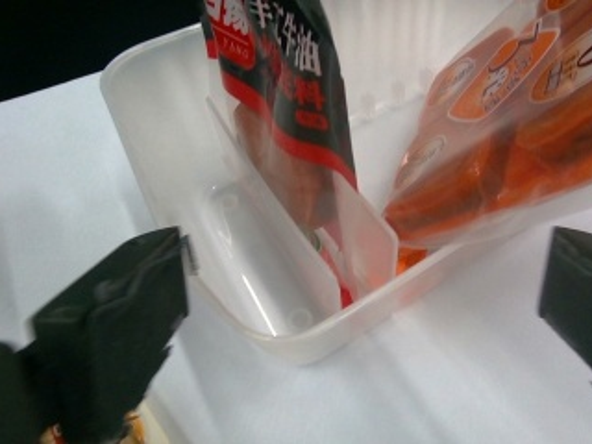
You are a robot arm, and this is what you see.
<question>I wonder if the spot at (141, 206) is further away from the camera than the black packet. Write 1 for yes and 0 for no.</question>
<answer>1</answer>
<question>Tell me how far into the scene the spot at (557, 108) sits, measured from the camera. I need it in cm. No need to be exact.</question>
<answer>12 cm or so.</answer>
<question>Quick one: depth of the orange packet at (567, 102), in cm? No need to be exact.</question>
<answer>12 cm.</answer>
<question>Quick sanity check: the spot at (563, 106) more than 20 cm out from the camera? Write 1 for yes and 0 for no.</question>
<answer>0</answer>
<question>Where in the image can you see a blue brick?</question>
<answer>I can't answer that: there isn't a blue brick in the photo.</answer>
